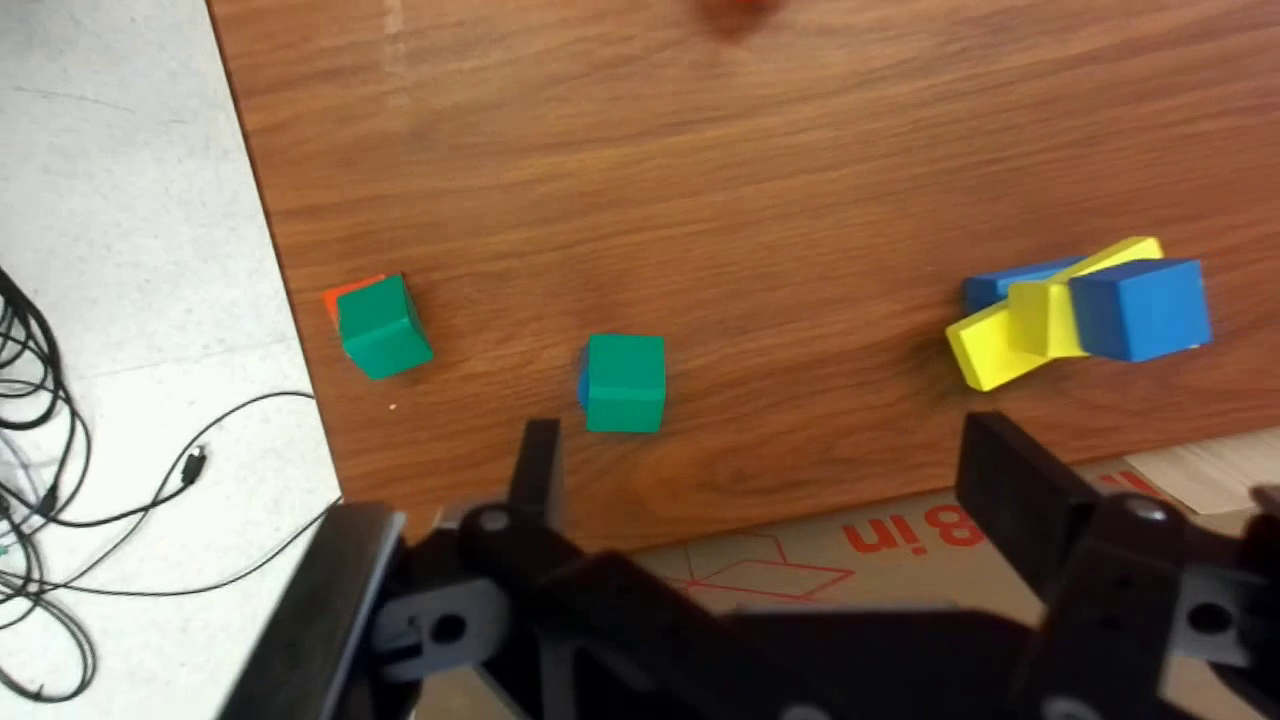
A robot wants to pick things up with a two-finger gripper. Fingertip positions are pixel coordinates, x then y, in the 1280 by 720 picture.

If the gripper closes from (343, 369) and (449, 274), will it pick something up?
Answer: Yes

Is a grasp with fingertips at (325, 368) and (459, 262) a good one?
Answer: Yes

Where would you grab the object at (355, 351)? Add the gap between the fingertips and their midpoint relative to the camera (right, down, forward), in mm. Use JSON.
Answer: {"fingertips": [[359, 241], [427, 401]], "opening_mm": 74, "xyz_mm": [-107, -17, 319]}

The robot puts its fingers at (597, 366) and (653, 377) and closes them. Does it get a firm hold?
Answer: No

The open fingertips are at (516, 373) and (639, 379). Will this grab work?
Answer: No

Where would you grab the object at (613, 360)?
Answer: [[563, 378], [685, 380]]

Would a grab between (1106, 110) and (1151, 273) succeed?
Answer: No

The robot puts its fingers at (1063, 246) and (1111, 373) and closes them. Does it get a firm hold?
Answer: Yes

